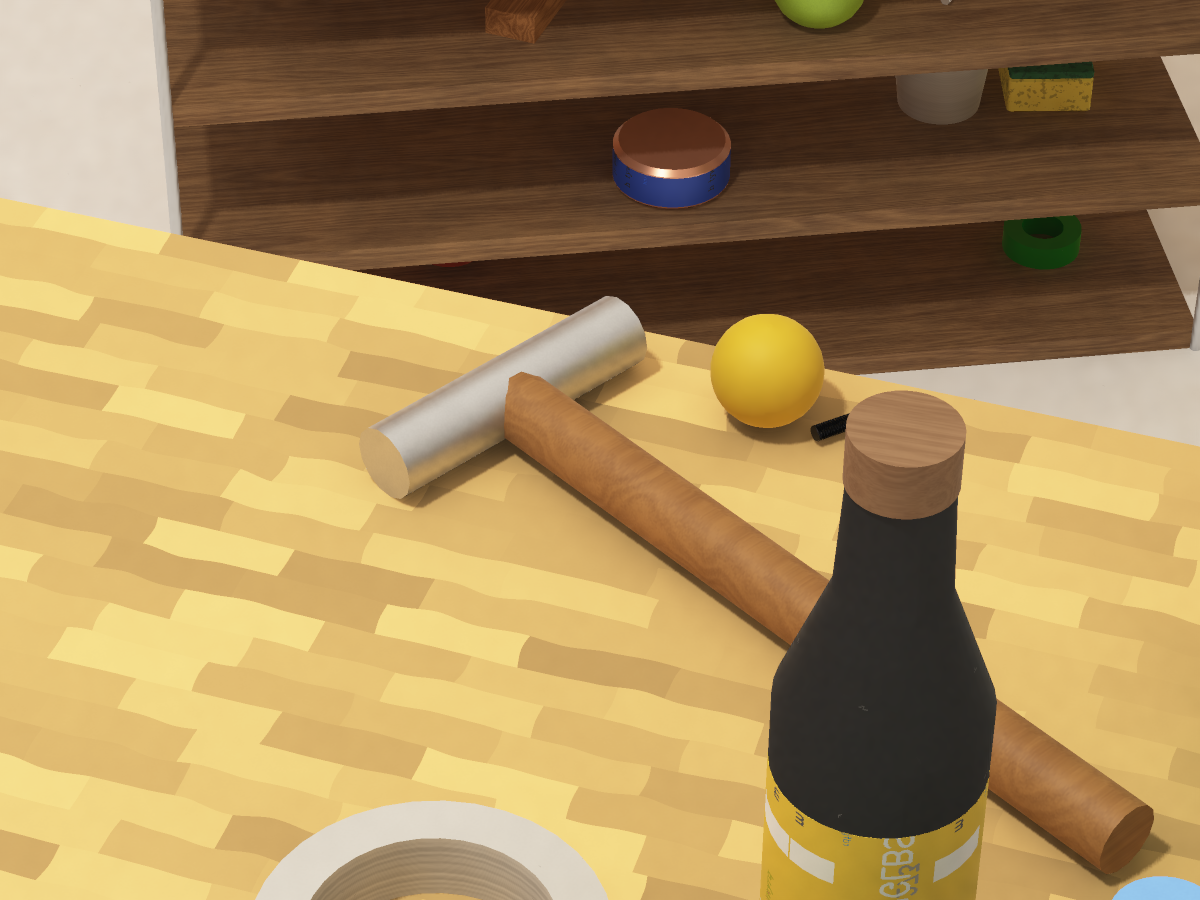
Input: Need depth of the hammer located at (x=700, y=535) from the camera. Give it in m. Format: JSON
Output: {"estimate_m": 1.17}
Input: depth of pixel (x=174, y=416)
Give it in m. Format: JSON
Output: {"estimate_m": 1.25}
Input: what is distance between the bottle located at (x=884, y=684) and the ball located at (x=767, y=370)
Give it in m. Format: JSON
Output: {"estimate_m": 0.32}
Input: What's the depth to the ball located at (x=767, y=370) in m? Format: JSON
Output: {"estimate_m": 1.22}
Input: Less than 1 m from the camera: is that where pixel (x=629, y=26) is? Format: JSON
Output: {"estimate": false}
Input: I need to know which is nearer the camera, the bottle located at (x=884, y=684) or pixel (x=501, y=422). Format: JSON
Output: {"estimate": "bottle located at (x=884, y=684)"}
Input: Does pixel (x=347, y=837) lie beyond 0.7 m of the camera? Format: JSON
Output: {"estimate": true}
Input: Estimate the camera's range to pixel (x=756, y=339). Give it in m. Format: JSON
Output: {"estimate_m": 1.22}
